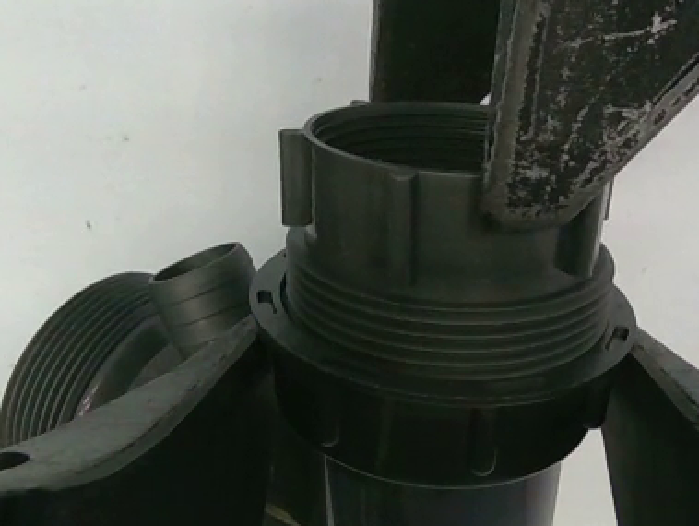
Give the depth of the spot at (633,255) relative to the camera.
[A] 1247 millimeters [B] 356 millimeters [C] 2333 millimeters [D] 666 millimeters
B
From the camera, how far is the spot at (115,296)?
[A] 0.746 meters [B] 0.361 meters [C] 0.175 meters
C
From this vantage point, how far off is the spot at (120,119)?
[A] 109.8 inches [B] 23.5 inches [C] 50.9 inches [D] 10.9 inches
D
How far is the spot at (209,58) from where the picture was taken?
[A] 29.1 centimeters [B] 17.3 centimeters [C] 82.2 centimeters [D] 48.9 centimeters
A
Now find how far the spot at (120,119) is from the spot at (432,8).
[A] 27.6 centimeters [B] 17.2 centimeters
B
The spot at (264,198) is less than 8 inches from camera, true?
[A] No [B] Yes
A
